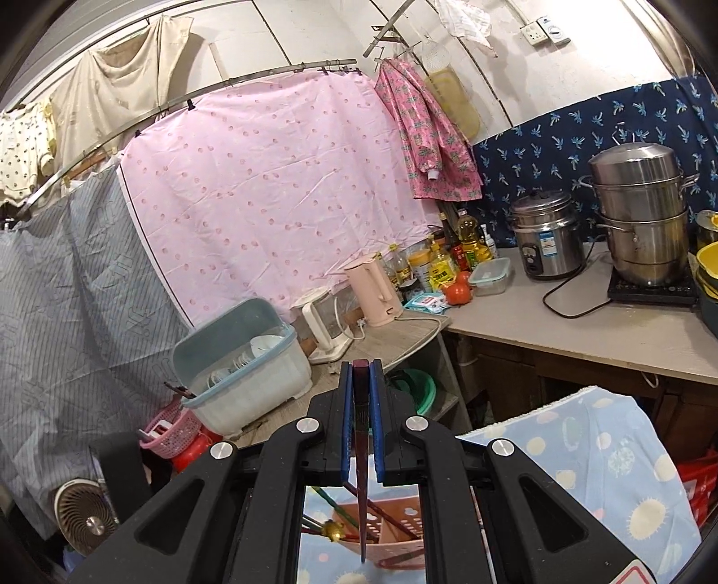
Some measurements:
> please estimate depth for the surface at x=219, y=148
From the viewpoint of this photo, the surface at x=219, y=148 is 81.7 centimetres away.
> Depth difference? the surface at x=460, y=225 vs. the surface at x=207, y=443.
Depth-wise, the surface at x=460, y=225 exceeds the surface at x=207, y=443 by 31.3 centimetres.
> I need to know: is the surface at x=383, y=271 over 69 centimetres from the camera?
yes
> What's the depth of the surface at x=545, y=117 in this frame?
The camera is separated from the surface at x=545, y=117 by 66.1 centimetres.
> Where along the depth axis is the surface at x=417, y=385, counting from the camera?
The depth of the surface at x=417, y=385 is 99.7 centimetres.
> Work out how far the surface at x=195, y=107 is from the camera's viewpoint.
From the lens, the surface at x=195, y=107 is about 74.0 centimetres away.
> What's the length of the vector from the surface at x=219, y=148 to the surface at x=460, y=225?
From the surface at x=219, y=148 to the surface at x=460, y=225 it is 98.6 centimetres.
